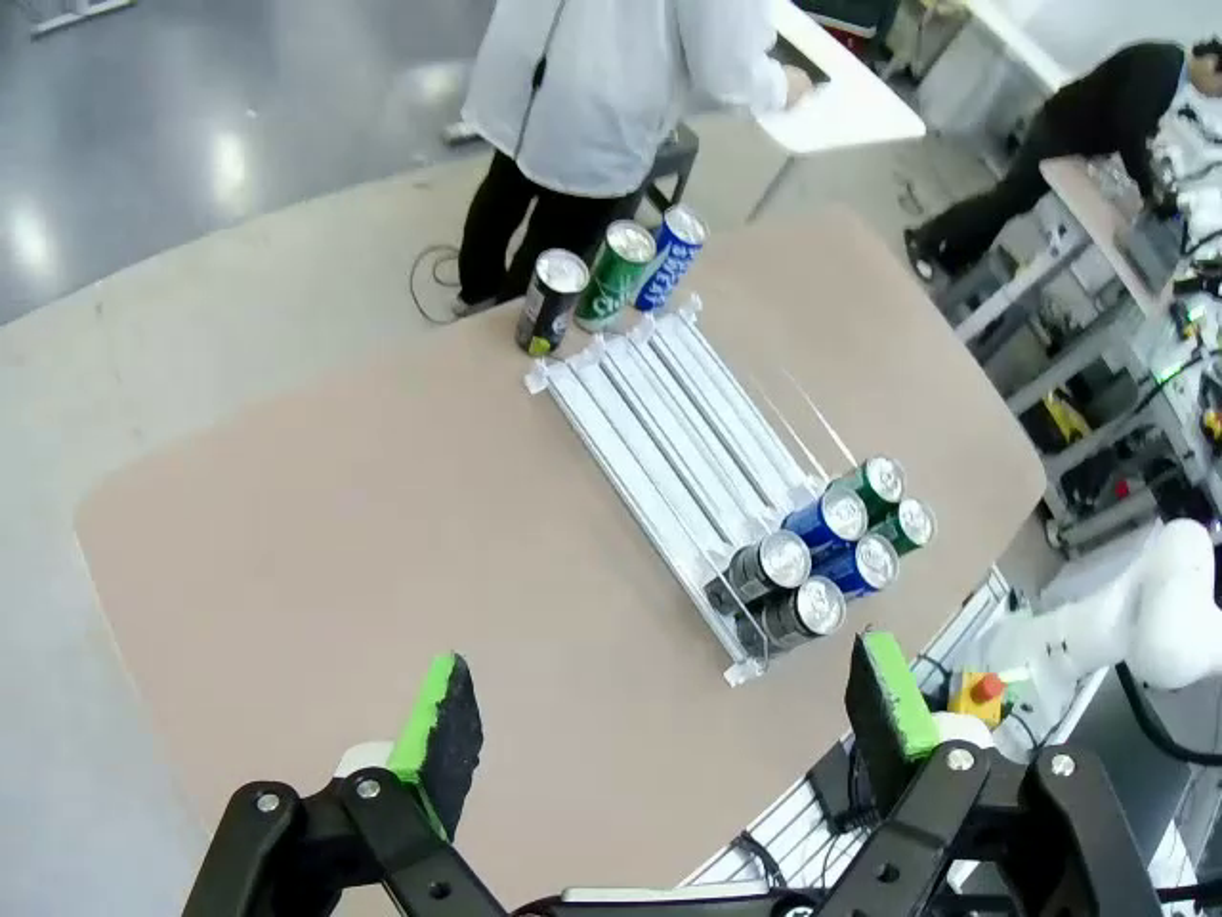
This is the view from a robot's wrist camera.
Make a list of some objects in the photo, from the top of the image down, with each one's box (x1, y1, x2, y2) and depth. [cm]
white table: [748, 0, 926, 220]; 129.1 cm
black stool: [643, 124, 699, 212]; 174.2 cm
blue soda can: [636, 204, 706, 311]; 71.0 cm
green soda can: [575, 220, 657, 332]; 66.4 cm
black soda can: [516, 248, 590, 357]; 64.8 cm
white can rack: [525, 296, 827, 686]; 75.0 cm
green soda can: [836, 457, 905, 525]; 64.5 cm
blue soda can: [781, 487, 869, 562]; 60.3 cm
green soda can: [873, 499, 938, 556]; 63.8 cm
black soda can: [706, 529, 811, 613]; 58.5 cm
blue soda can: [813, 533, 899, 598]; 59.6 cm
black soda can: [758, 575, 846, 650]; 57.8 cm
red emergency stop button: [970, 672, 1004, 705]; 83.0 cm

